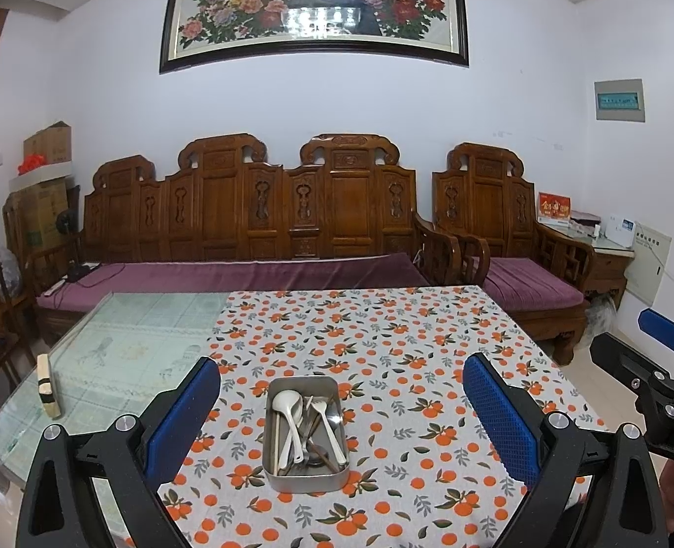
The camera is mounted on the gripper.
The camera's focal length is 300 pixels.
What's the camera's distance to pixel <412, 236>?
1.577 m

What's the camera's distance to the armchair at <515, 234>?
1.576 m

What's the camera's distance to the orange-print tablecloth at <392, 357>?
0.654 m

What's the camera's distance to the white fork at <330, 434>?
0.447 m

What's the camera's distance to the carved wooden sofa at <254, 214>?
1.538 m

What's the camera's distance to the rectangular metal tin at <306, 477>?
0.333 m

